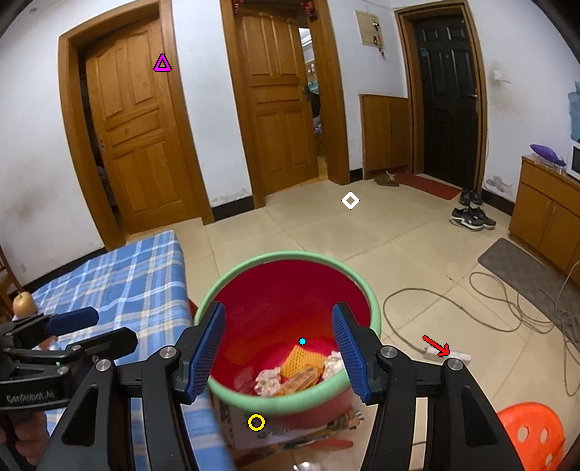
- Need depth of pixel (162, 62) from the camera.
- Looks like 1.26 meters.
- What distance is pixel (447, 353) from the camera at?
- 0.59 meters.
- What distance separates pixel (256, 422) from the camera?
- 0.33 meters from the camera.
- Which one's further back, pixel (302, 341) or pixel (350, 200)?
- Pixel (350, 200) is further away.
